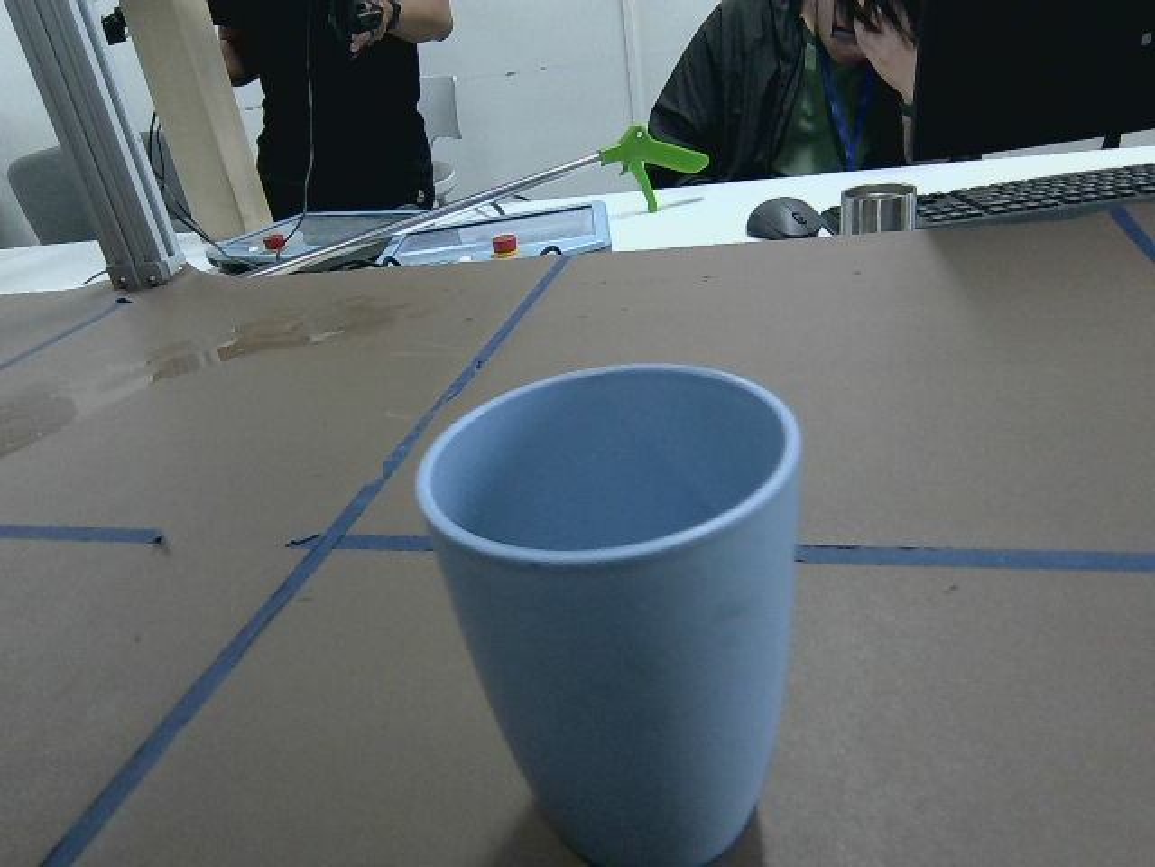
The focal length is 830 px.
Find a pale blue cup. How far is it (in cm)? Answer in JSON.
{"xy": [610, 506], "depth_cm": 21.2}
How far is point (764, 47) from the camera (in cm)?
139.7
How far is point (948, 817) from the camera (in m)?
0.202
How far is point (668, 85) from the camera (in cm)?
149.7
